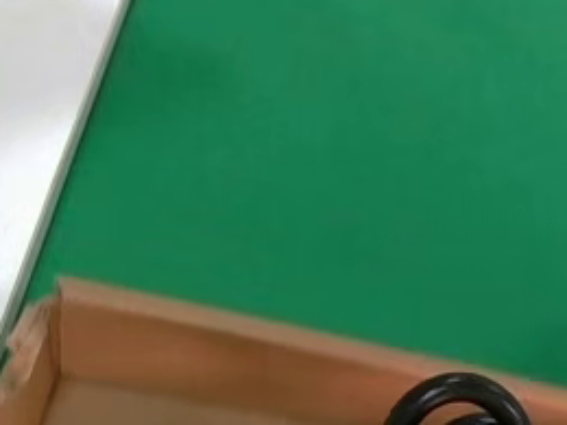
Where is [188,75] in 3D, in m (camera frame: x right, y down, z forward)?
(-0.034, -0.050, 0.335)

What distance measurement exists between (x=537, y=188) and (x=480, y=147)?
1.14 inches

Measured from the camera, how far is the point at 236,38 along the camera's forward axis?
1.147ft

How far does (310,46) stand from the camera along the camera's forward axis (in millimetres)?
355

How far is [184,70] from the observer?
1.101 feet

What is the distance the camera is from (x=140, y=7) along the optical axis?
0.35 metres

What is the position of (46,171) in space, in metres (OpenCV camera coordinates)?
(-0.076, -0.013, 0.299)

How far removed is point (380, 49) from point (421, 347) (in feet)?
0.44

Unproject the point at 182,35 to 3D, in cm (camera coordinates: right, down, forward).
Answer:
(-3.7, -6.6, 34.4)

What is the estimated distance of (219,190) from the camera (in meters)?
0.31

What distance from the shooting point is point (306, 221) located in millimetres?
314

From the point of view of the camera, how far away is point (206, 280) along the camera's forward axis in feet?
0.96

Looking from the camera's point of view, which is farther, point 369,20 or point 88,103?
point 369,20

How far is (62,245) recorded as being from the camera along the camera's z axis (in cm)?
28.9

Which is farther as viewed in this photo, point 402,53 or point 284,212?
point 402,53

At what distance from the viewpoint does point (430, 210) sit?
12.92 inches

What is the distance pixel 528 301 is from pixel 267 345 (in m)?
0.13

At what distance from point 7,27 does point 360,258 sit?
14.7 cm

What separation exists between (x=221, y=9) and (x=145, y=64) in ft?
0.14

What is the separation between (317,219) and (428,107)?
7.6cm
